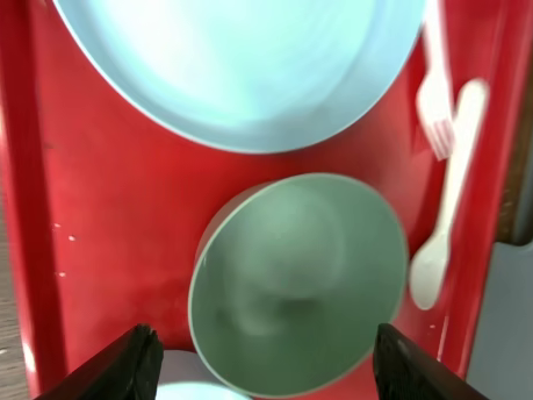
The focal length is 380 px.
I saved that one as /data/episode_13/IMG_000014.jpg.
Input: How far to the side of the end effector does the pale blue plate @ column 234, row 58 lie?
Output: 1.7 cm left.
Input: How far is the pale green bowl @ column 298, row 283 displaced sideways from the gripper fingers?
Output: 1.9 cm right.
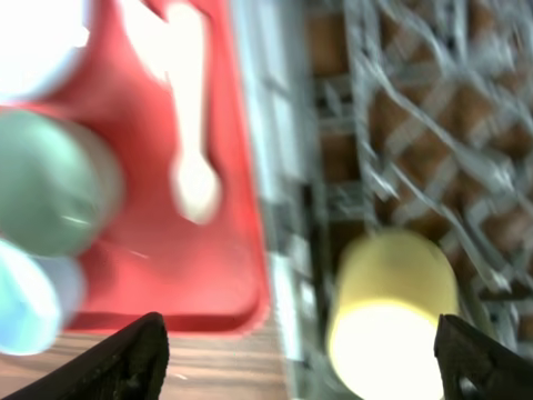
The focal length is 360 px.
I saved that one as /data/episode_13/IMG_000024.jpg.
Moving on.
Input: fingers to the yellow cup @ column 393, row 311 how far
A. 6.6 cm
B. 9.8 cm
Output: B
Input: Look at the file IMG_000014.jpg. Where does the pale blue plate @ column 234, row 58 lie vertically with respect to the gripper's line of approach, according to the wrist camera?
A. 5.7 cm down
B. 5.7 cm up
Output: B
